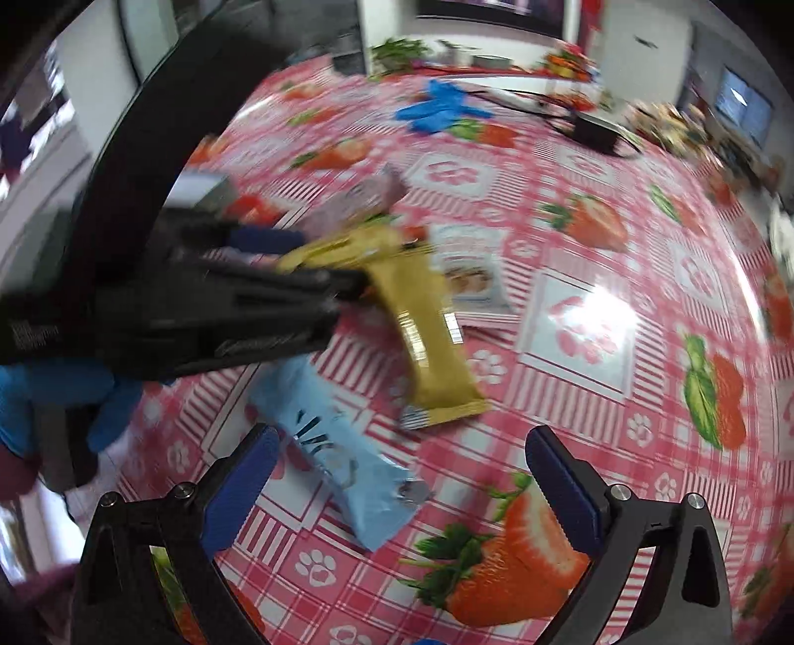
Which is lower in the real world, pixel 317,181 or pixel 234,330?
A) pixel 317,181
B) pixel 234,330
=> A) pixel 317,181
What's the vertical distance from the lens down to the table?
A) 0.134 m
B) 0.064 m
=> A) 0.134 m
